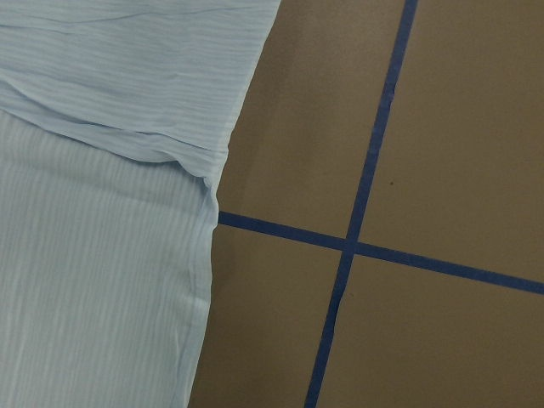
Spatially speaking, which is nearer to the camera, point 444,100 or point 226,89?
point 226,89

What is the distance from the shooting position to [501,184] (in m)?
0.320

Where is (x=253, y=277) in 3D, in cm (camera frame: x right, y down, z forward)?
(-1.5, 5.9, 30.7)

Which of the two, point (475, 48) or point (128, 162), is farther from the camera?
point (475, 48)

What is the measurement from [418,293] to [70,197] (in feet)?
0.920

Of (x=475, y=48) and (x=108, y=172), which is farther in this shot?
(x=475, y=48)

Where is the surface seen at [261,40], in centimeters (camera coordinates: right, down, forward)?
(-0.9, -11.9, 28.8)

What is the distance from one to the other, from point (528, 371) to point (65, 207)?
1.301 feet

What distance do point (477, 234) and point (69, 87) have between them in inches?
13.22

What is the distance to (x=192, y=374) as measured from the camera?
30.4 cm

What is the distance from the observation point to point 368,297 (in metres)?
0.315

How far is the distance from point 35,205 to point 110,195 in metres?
0.054

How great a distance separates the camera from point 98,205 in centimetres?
29.3

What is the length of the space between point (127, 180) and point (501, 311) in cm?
31.9

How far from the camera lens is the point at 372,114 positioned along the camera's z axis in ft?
1.014

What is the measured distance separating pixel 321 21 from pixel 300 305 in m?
0.222

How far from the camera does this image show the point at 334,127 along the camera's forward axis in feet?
1.008

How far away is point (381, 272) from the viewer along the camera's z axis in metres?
0.315

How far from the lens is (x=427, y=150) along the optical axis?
1.030ft

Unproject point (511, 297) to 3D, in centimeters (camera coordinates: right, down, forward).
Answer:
(19.8, 7.8, 32.6)

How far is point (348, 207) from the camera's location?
31.1 centimetres
